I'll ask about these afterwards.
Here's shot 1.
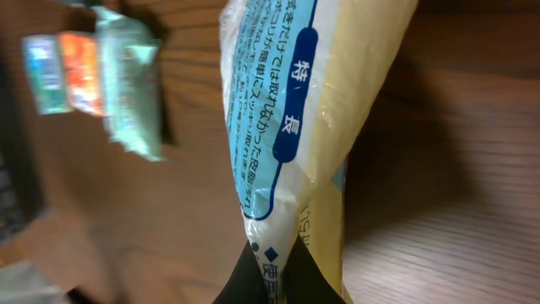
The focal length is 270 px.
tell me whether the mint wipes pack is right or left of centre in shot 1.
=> left
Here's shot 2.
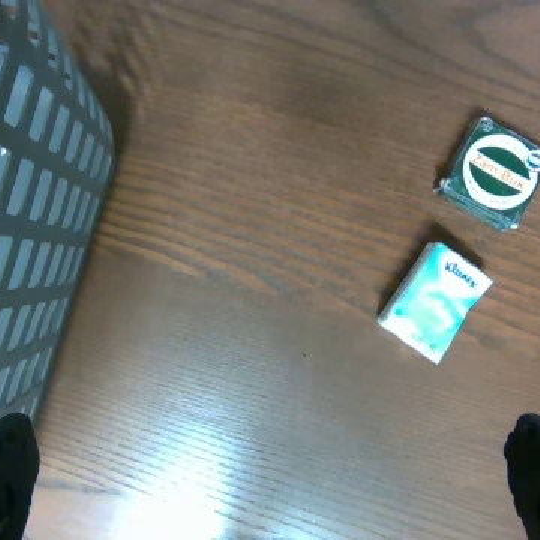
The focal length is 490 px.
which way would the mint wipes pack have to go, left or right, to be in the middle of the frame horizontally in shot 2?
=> left
